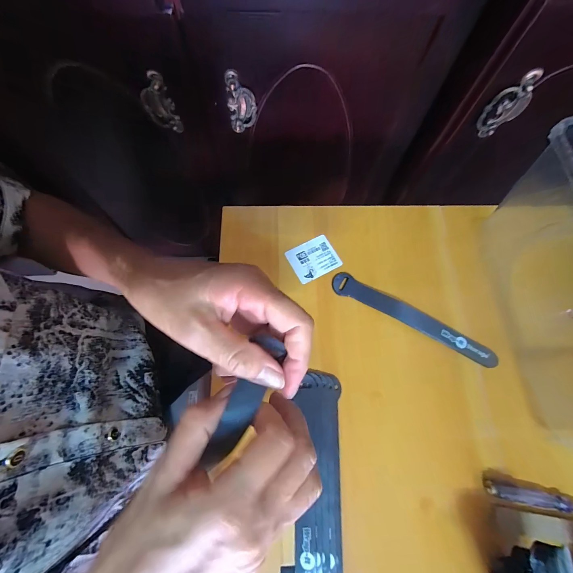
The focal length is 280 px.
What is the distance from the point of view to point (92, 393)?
0.819 feet

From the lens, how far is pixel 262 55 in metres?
0.357

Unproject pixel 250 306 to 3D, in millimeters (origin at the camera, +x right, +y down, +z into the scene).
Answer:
(-21, 12, 164)

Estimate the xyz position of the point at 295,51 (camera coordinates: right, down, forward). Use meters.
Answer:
(0.011, -0.293, 0.353)

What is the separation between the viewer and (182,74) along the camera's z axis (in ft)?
1.238

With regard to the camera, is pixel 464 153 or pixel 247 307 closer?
pixel 247 307

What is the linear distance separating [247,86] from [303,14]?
0.360 feet

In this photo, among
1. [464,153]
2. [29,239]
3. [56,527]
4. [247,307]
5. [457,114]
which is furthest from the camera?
[464,153]

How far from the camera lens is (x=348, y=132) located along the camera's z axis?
0.455 m

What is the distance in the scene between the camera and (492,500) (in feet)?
0.899

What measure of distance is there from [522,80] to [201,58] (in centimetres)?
39.8

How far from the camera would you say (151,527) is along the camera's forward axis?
0.138m

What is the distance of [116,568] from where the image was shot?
137 millimetres

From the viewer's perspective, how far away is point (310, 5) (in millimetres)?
306

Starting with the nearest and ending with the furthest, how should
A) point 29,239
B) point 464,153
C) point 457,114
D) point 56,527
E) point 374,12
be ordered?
point 56,527 < point 29,239 < point 374,12 < point 457,114 < point 464,153

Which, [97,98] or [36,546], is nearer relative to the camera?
[36,546]

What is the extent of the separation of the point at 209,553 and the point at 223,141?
514 mm

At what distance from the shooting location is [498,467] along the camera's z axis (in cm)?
28.6

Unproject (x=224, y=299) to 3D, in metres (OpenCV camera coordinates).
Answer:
(-0.036, 0.007, 0.163)

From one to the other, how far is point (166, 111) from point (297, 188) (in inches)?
10.13

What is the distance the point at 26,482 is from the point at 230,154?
1.605 ft

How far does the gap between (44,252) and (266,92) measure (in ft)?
1.133

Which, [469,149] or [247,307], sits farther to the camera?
[469,149]
